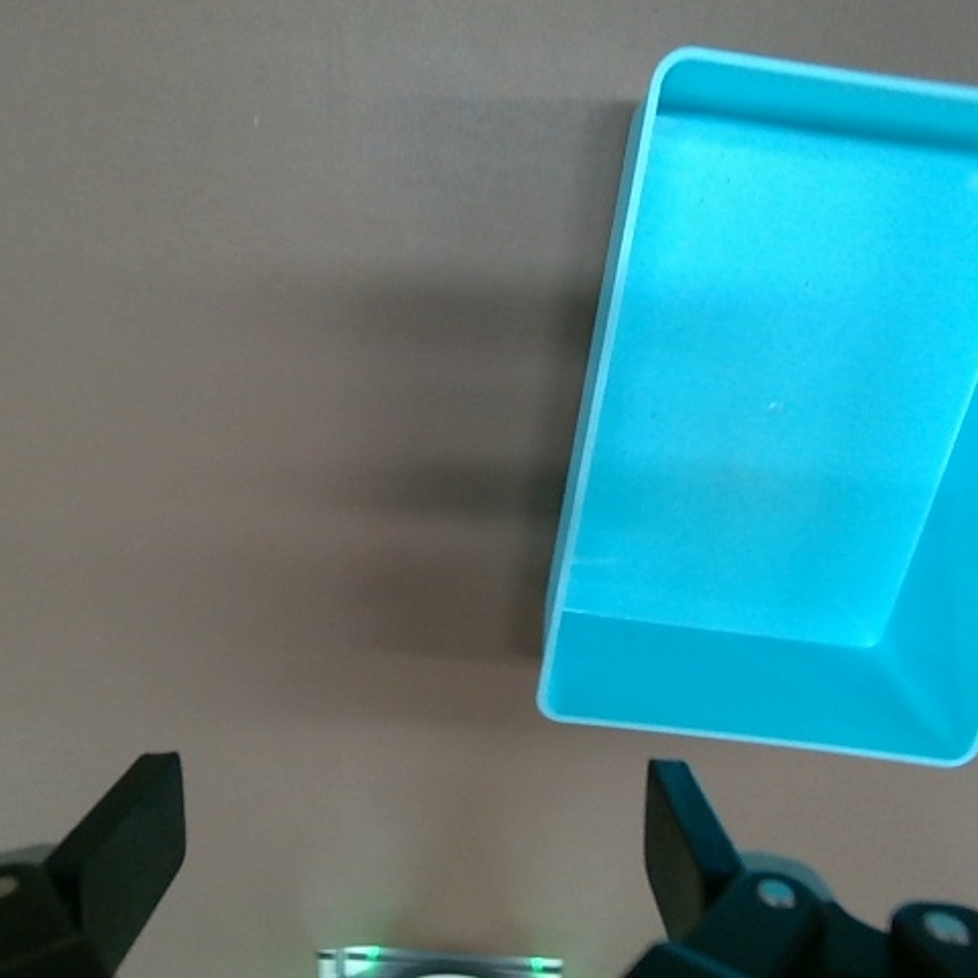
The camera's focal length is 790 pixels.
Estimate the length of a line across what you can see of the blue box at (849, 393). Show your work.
Real span ≈ 32.1 cm
Edge pixels: (802, 744), (893, 78)
Span in the image = √((893 - 802)² + (744 - 78)²) = 672 px
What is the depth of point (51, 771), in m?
0.570
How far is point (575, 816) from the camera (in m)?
0.570
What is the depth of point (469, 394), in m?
0.459
